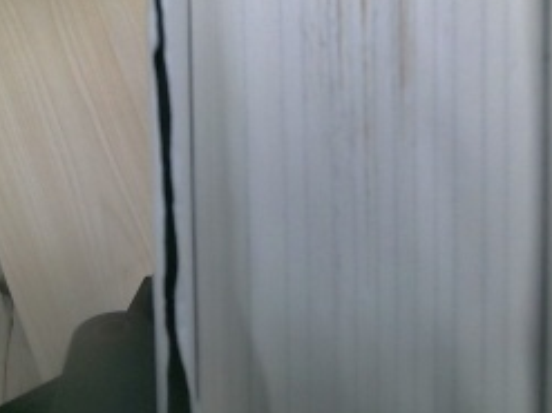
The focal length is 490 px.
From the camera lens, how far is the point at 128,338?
7.4cm

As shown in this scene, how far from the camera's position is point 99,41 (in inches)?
11.26

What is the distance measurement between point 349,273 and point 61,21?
28.8 centimetres

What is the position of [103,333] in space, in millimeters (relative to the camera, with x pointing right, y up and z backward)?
(-27, -20, -75)

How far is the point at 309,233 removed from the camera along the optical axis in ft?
0.206

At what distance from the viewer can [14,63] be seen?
0.288 m

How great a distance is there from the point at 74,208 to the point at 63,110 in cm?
5.8

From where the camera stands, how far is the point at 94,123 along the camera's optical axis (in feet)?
0.934

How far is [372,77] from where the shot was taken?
0.062m

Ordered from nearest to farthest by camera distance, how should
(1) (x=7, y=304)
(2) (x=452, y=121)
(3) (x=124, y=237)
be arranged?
(2) (x=452, y=121) < (3) (x=124, y=237) < (1) (x=7, y=304)

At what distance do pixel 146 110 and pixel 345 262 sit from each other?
9.65 inches

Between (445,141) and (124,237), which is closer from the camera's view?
(445,141)

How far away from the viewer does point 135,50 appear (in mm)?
285

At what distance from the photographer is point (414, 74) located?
6.1 cm

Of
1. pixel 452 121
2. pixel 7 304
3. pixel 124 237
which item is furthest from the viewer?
pixel 7 304

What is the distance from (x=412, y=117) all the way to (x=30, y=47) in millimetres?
291

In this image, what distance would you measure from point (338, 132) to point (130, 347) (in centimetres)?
4.3

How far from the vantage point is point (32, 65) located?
0.287m

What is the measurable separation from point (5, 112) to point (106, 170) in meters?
0.071

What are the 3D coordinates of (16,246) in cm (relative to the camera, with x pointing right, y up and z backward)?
(-15.4, -2.4, -28.5)

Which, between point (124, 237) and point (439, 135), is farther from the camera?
point (124, 237)

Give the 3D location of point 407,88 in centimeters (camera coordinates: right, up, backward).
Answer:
(1.6, 1.5, -6.1)

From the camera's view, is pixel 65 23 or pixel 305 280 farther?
pixel 65 23
